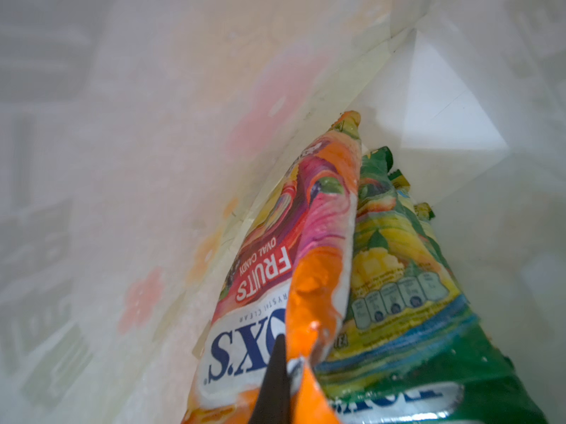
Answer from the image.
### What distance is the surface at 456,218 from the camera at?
18.1 centimetres

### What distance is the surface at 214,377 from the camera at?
9.7 centimetres

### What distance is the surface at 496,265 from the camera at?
15.5 centimetres

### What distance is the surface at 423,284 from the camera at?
9.9 centimetres

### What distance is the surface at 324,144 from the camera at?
13.1 centimetres

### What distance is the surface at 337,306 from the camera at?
8.1 centimetres

